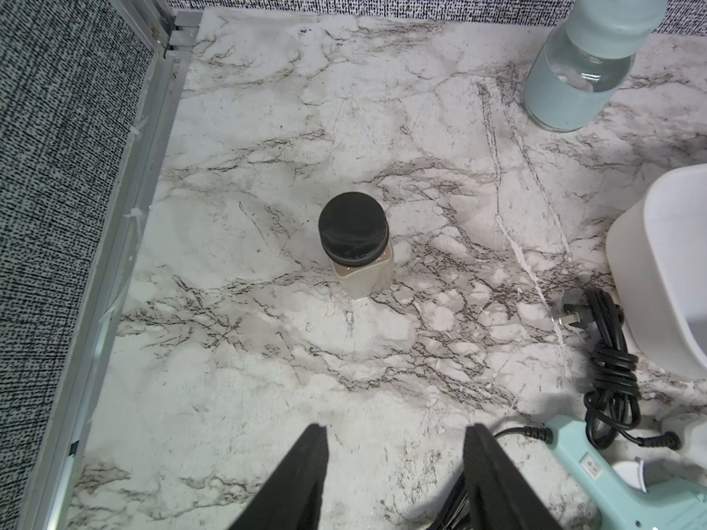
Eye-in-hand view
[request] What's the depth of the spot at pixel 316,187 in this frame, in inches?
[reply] approximately 12.1in
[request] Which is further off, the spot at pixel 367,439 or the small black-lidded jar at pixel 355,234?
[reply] the spot at pixel 367,439
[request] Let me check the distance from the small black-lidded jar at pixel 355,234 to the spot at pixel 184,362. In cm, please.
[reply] approximately 20.2cm
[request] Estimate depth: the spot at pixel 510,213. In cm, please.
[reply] approximately 27.7cm
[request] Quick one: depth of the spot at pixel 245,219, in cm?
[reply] approximately 30.6cm
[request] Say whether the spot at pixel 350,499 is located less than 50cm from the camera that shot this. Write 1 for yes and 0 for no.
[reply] 1
